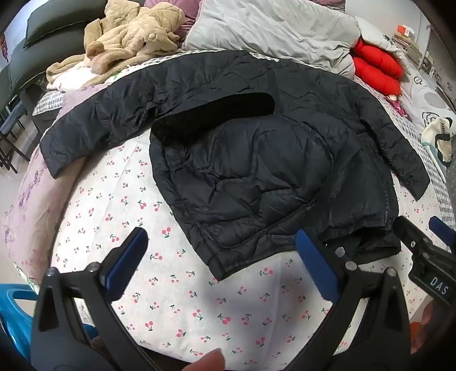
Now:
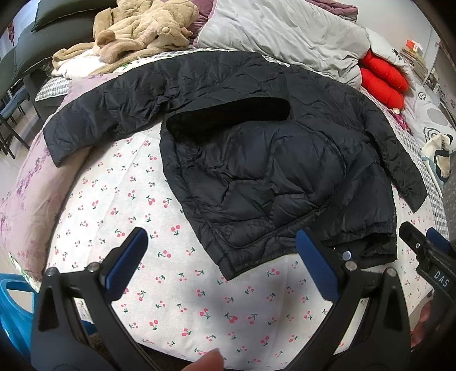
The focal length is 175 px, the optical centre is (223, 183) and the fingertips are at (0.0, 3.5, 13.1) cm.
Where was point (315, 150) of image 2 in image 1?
[298, 142]
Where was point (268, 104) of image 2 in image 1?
[251, 99]
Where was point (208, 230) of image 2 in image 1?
[197, 231]
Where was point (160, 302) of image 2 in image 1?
[154, 304]
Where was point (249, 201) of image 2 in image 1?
[236, 199]
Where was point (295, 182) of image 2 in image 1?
[281, 177]
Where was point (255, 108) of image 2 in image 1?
[239, 105]
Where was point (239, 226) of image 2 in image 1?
[228, 226]
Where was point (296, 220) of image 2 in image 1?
[285, 217]
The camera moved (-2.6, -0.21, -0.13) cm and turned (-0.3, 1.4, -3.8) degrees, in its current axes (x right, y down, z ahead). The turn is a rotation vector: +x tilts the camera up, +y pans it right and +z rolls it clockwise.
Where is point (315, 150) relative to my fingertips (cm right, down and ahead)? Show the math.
Same point in image 1: (298, 142)
Lens distortion: too large to triangulate
Depth ≈ 19.1 cm
Right of the camera ≈ 11.2 cm
Down from the camera ≈ -4.1 cm
From the fingertips = (right, down, depth) - fingertips = (11.2, -4.1, 19.1) - (0.0, 3.5, 13.1) = (11.2, -7.6, 6.0) cm
Between the fingers? no
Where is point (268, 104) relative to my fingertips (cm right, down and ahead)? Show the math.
Same point in image 1: (251, 99)
Lens distortion: too large to triangulate
Depth ≈ 25.1 cm
Right of the camera ≈ 7.1 cm
Down from the camera ≈ -12.7 cm
From the fingertips = (right, down, depth) - fingertips = (7.1, -12.7, 25.1) - (0.0, 3.5, 13.1) = (7.1, -16.2, 12.0) cm
Between the fingers? no
